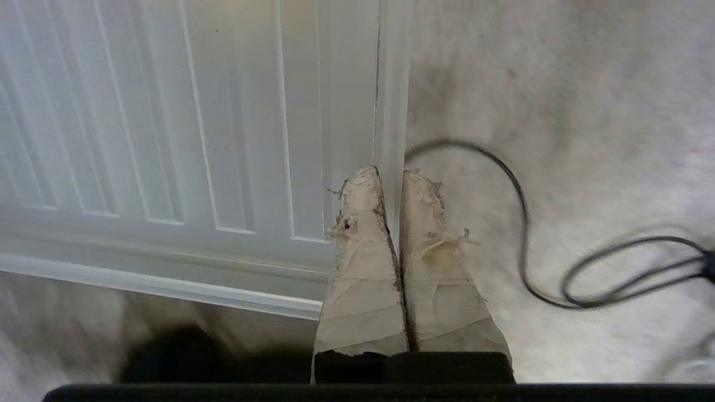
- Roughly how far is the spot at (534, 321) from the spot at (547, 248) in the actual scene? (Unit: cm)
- 13.2 cm
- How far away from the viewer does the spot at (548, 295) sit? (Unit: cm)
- 51.3 cm
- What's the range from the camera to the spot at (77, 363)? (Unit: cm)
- 53.9 cm
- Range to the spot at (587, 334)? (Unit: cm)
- 55.8 cm
